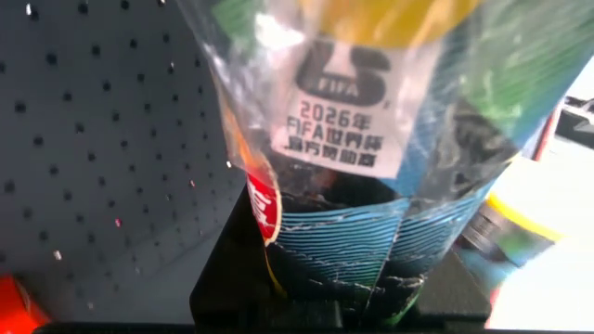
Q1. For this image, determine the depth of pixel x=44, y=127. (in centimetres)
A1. 19.6 cm

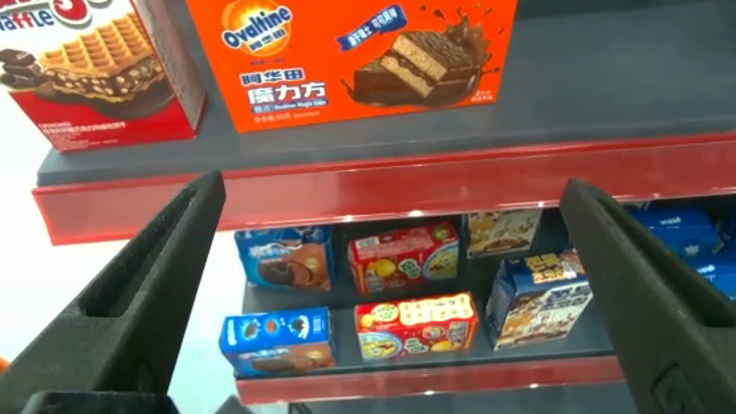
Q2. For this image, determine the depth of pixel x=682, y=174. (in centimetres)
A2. 22.7 cm

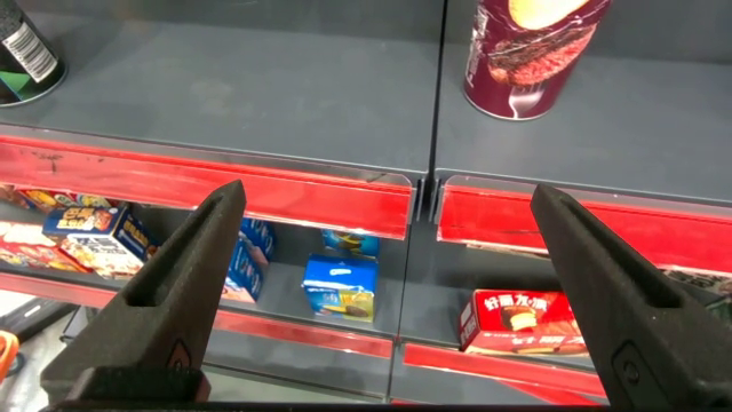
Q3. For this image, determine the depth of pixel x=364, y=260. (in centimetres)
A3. 53.4 cm

